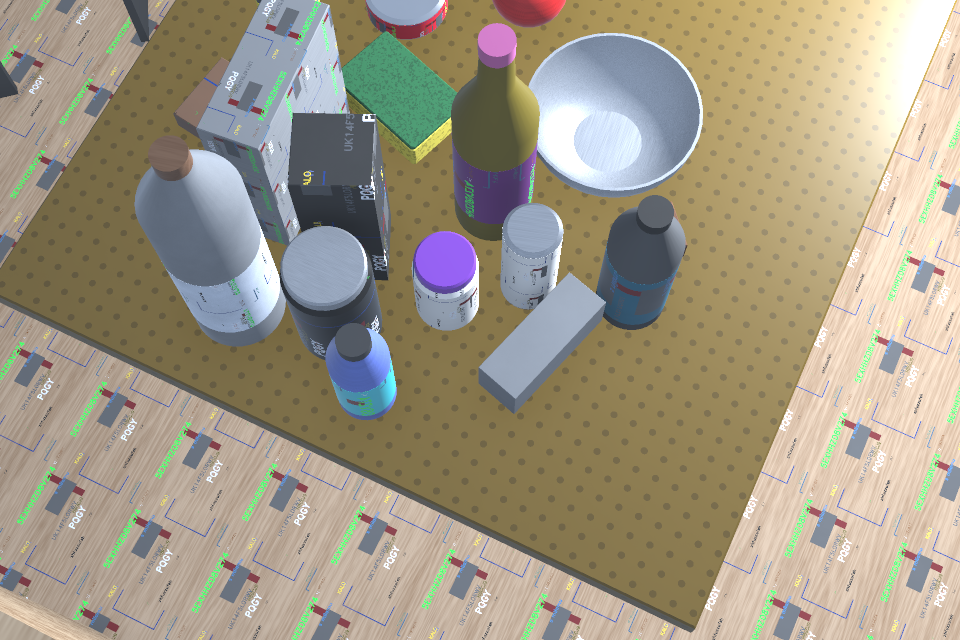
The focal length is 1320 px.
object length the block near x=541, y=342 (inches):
5.2
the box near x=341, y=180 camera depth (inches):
42.6
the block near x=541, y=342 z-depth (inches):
47.3
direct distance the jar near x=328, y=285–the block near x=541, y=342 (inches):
8.3
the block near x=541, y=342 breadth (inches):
2.0
